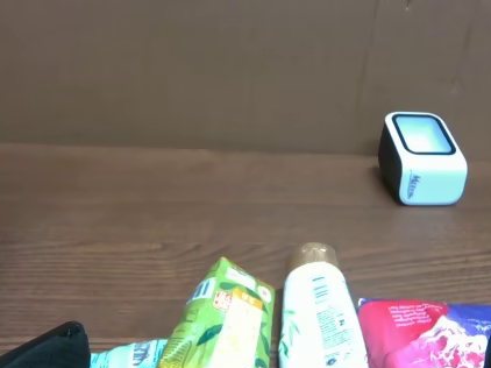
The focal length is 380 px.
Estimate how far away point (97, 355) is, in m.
0.253
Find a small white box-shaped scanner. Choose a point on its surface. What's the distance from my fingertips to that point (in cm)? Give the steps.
Where the fingertips would meet: pixel (276, 344), depth ≈ 9.5 cm
Small white box-shaped scanner: pixel (420, 156), depth ≈ 48.0 cm
Ahead = object depth - fingertip depth = 48.0 - 9.5 = 38.5 cm
Right of the fingertips ≈ 17.9 cm
Down from the fingertips ≈ -10.2 cm
Total distance = √(ahead² + right² + down²) = √(38.5² + 17.9² + (-10.2)²) = 43.7 cm
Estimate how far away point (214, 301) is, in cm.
25.8
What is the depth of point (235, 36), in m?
0.544
